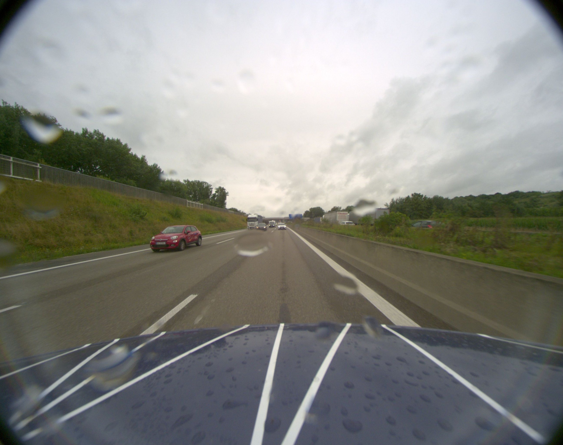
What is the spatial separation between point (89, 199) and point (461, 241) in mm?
32439

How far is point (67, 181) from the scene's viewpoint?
23.2 m

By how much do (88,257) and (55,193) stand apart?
47.6ft

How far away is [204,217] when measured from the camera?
45858 millimetres

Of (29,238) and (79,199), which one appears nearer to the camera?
(29,238)

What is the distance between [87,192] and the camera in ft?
77.6

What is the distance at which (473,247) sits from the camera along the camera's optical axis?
436 cm

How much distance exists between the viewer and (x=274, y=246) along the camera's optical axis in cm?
1358

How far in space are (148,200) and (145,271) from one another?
3379 cm

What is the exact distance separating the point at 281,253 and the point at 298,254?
3.71 feet

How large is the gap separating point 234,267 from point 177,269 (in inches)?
84.6

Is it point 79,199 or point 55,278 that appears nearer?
point 55,278

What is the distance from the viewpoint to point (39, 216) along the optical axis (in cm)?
1583

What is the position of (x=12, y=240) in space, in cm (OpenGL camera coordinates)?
(-1676, -98, -1226)

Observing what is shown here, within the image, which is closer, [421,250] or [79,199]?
[421,250]

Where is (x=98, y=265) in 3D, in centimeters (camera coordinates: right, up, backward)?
(-833, -185, -896)

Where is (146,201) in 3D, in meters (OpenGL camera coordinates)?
(-23.12, 3.90, -33.54)

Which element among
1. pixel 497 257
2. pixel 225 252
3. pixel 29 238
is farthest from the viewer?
pixel 29 238

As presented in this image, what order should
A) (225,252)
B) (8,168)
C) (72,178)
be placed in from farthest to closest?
(72,178) → (8,168) → (225,252)

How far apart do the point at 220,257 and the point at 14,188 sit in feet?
68.8

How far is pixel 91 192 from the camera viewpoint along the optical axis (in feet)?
79.6

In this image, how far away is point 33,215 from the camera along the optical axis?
1555cm

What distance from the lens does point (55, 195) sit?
1949cm
